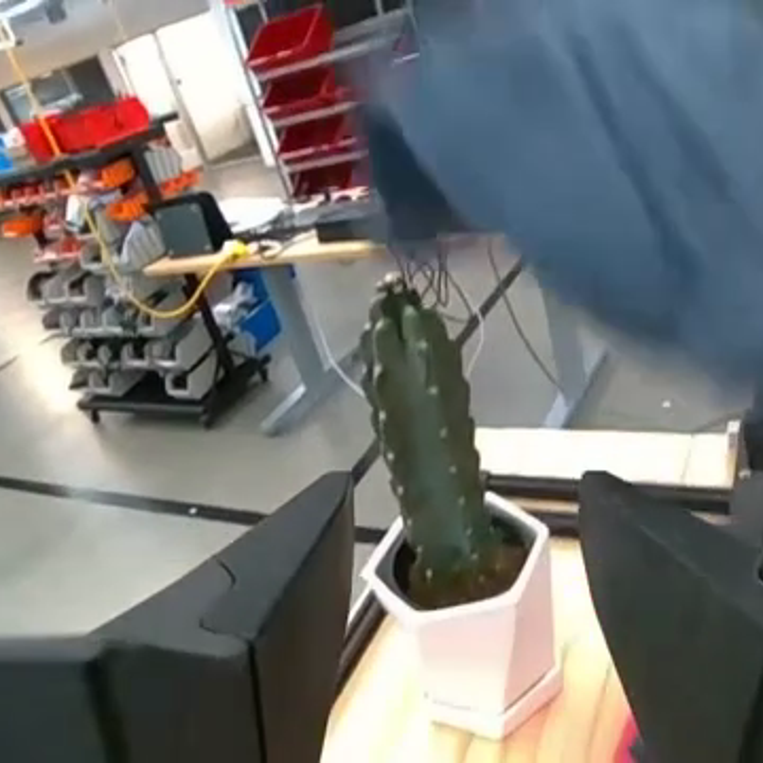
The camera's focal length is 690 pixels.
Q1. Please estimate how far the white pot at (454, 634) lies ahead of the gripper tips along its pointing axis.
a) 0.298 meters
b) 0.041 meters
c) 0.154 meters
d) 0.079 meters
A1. a

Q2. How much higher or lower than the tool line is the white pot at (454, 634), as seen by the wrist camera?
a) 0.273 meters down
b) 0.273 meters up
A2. a

